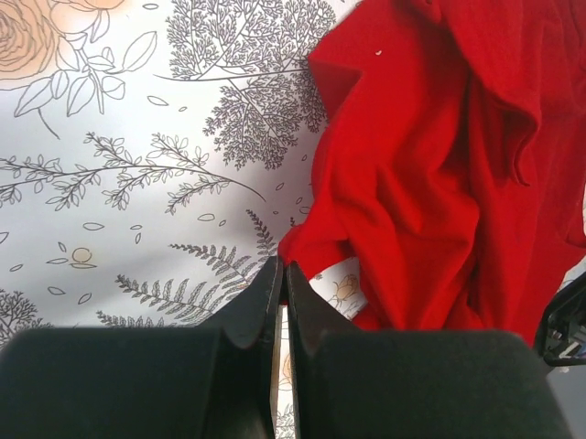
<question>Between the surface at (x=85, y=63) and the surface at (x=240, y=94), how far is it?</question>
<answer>66 mm</answer>
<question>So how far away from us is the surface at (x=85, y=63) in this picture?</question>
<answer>141 mm</answer>
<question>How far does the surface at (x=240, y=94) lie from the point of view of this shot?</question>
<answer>174 mm</answer>
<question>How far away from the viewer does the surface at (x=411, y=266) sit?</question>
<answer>222 mm</answer>
